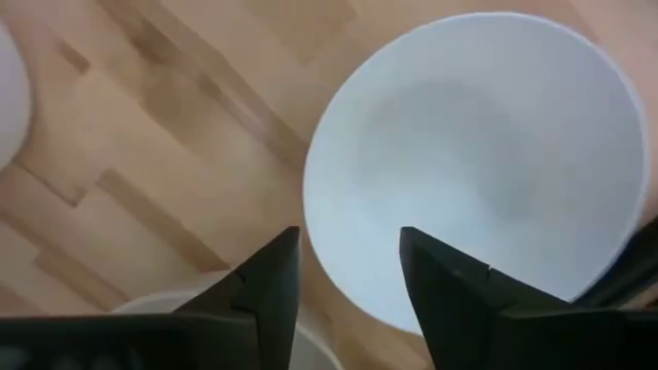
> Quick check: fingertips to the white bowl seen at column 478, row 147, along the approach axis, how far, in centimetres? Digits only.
10.6
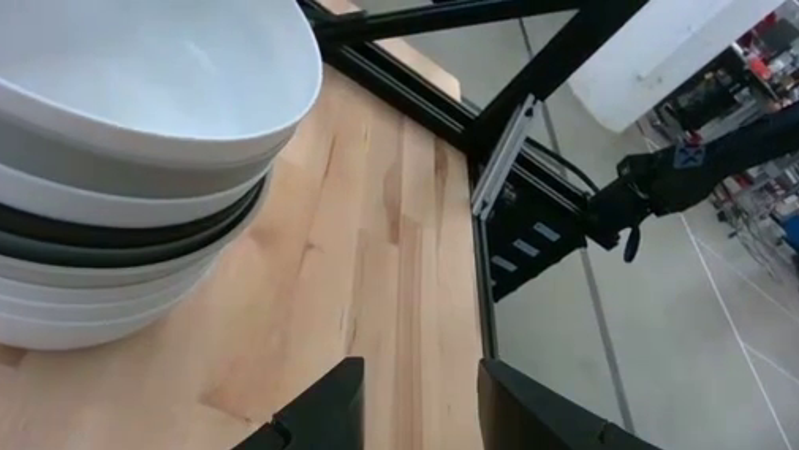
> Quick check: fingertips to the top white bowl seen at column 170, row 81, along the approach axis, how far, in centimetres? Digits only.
15.9
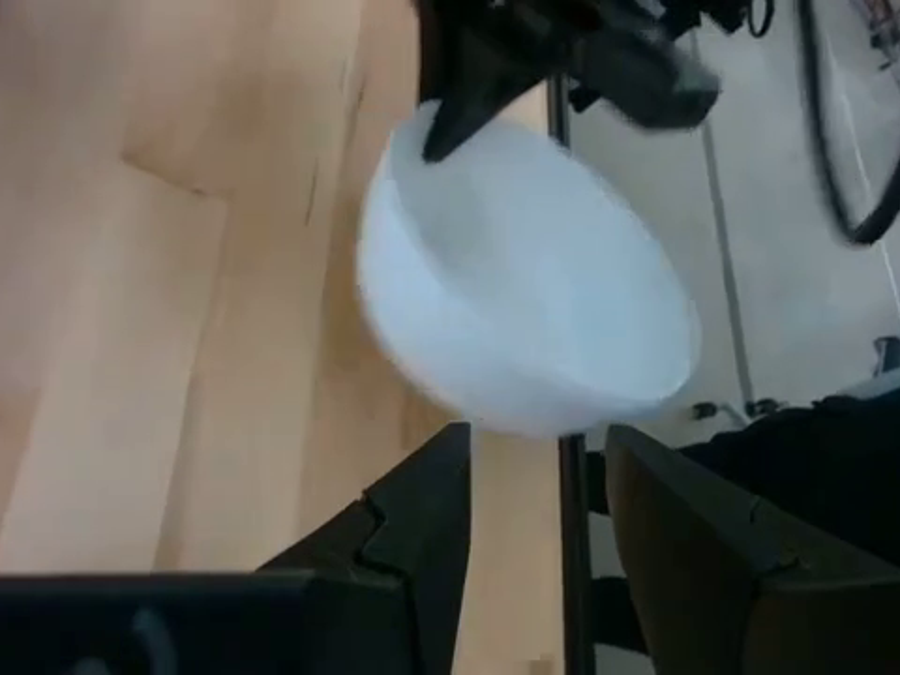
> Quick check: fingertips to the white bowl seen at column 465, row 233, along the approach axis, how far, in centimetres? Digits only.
19.7
